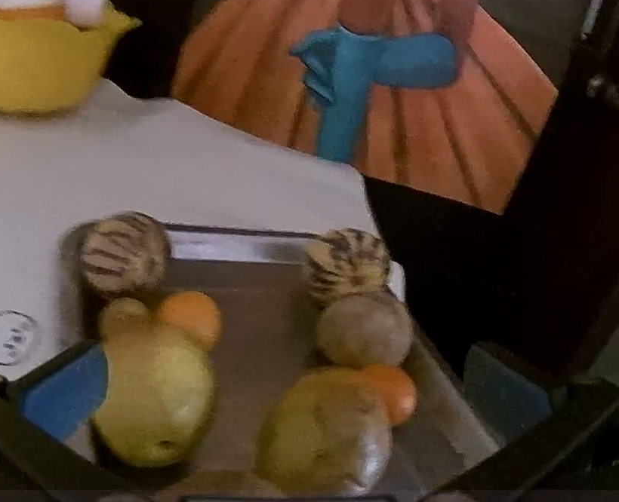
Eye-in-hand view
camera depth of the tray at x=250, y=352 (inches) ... 11.9
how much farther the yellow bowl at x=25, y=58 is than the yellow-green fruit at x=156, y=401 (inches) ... 8.6
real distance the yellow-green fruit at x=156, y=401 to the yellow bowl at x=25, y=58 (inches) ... 14.2
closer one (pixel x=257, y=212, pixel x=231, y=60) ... pixel x=257, y=212
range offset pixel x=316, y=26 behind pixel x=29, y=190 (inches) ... 16.6
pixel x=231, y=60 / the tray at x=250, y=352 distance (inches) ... 24.4
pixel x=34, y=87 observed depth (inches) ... 17.2
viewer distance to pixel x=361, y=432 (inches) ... 8.1
